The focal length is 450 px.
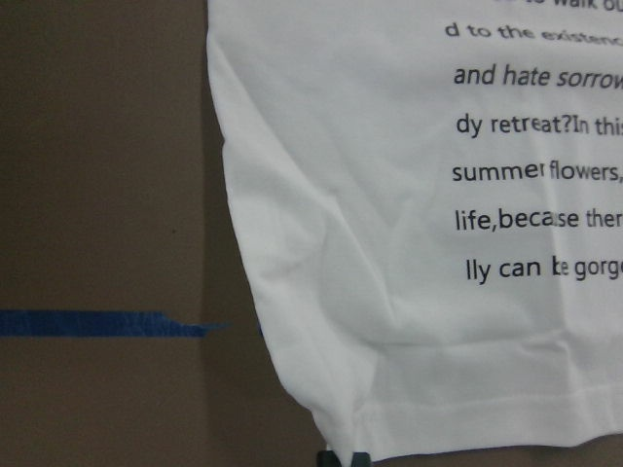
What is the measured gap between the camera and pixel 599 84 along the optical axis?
0.218m

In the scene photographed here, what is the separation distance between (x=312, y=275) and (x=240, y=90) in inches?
3.26

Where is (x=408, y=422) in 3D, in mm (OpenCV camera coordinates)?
(41, 80, 194)

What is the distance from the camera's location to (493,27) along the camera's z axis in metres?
0.212

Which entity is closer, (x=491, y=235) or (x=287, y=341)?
(x=287, y=341)

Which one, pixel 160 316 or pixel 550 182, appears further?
pixel 550 182

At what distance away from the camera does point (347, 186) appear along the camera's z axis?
0.194m

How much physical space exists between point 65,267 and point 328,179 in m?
0.110

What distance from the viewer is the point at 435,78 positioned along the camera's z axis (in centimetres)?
20.4

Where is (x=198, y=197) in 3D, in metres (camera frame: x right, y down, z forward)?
(-0.047, -0.016, 0.185)

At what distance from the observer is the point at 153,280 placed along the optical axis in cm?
18.0

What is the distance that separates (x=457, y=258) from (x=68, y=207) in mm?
162

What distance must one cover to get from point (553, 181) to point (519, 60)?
0.190 feet

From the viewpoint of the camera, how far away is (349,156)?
0.639ft

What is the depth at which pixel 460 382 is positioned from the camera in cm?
19.7

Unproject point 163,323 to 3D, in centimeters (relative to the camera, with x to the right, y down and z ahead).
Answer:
(-5.9, 3.5, 18.0)

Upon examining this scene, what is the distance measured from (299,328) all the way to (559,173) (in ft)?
0.464

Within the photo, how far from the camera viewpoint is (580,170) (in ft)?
0.701

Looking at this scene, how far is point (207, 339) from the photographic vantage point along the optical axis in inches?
7.17

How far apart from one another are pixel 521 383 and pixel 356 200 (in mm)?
109

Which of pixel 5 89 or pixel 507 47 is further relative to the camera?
pixel 507 47
